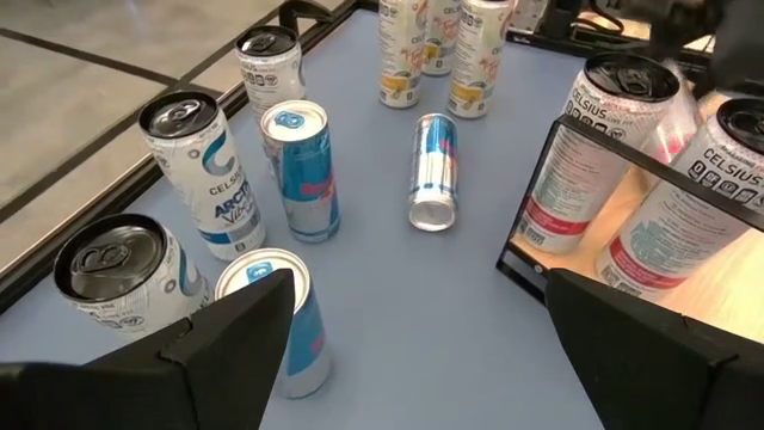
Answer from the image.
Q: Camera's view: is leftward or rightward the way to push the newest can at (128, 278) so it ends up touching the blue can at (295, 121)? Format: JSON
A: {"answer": "rightward"}
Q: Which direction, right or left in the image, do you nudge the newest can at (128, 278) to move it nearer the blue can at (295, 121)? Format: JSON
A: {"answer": "right"}
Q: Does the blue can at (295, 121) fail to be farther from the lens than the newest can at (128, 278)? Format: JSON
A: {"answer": "no"}
